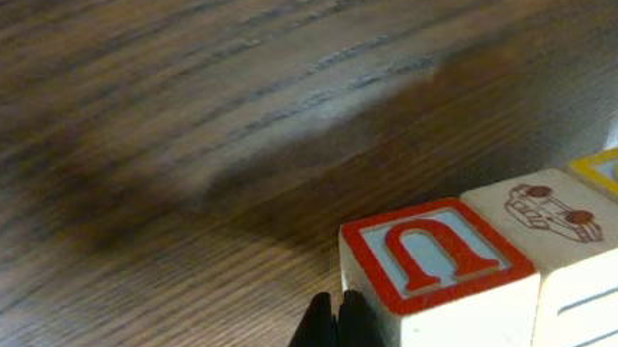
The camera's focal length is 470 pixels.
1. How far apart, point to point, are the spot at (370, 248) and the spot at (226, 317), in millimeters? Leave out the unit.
33
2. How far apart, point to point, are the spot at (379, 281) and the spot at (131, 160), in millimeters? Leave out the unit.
47
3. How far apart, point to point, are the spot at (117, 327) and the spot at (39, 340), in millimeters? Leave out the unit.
12
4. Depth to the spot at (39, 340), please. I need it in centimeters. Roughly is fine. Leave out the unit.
8
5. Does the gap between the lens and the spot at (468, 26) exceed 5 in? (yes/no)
No
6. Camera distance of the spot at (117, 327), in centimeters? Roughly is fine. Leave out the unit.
9
